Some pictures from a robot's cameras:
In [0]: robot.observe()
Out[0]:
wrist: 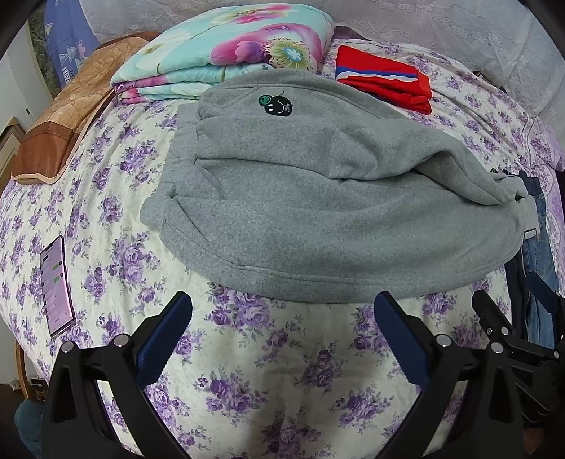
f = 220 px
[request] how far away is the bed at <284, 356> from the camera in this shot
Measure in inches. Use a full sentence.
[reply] The estimated depth of the bed at <284, 356> from the camera is 7.4 inches.
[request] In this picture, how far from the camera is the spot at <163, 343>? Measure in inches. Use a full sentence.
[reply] Measured from the camera, the spot at <163, 343> is 3.0 inches away.
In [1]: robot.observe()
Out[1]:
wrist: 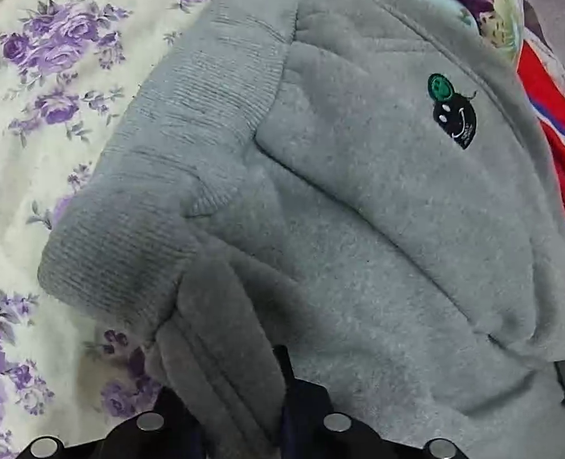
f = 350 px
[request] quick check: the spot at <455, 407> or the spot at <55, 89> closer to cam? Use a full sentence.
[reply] Between the spot at <55, 89> and the spot at <455, 407>, the nearer to the camera turns out to be the spot at <55, 89>.
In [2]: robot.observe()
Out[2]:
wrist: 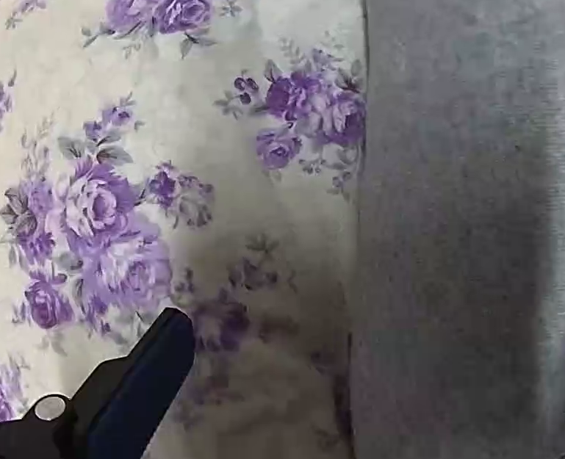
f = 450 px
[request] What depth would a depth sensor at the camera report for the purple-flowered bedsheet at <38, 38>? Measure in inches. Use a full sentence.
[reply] The range from the camera to the purple-flowered bedsheet at <38, 38> is 5.9 inches.
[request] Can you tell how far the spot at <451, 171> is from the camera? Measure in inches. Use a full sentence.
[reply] In this image, the depth of the spot at <451, 171> is roughly 3.9 inches.
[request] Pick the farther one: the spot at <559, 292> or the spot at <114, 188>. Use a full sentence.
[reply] In terms of distance to the camera, between the spot at <559, 292> and the spot at <114, 188> the larger belongs to the spot at <114, 188>.
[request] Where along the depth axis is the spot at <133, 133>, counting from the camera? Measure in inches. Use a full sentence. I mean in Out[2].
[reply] From the lens, the spot at <133, 133> is about 5.6 inches away.
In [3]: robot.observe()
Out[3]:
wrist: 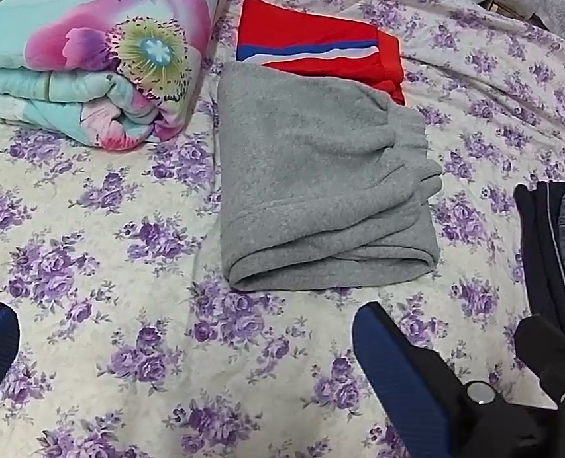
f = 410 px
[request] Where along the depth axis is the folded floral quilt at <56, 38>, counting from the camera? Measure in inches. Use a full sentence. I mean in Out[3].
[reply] The distance from the camera to the folded floral quilt at <56, 38> comes out to 12.5 inches.
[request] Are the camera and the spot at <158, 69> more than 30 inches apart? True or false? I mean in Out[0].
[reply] False.
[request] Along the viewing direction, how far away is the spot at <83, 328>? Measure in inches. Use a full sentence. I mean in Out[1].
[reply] From where the picture was taken, the spot at <83, 328> is about 4.7 inches away.
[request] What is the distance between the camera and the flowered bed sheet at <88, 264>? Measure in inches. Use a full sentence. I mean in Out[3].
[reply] Seen from the camera, the flowered bed sheet at <88, 264> lies at a depth of 12.1 inches.
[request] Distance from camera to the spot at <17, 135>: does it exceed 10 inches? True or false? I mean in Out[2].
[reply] False.
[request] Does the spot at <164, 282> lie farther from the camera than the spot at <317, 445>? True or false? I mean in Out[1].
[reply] True.
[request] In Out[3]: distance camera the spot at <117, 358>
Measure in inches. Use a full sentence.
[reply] The estimated depth of the spot at <117, 358> from the camera is 10.7 inches.
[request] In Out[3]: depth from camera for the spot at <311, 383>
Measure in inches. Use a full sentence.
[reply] The spot at <311, 383> sits 12.2 inches from the camera.
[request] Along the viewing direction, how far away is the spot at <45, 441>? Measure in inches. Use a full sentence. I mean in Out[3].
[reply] The estimated depth of the spot at <45, 441> from the camera is 8.7 inches.
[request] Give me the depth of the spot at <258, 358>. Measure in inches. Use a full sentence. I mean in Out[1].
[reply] From where the picture was taken, the spot at <258, 358> is about 3.4 inches away.
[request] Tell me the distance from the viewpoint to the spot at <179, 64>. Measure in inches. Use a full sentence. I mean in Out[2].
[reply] The spot at <179, 64> sits 5.9 inches from the camera.
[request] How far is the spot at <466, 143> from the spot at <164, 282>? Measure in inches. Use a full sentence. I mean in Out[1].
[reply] Measured point to point, the spot at <466, 143> and the spot at <164, 282> are 7.8 inches apart.
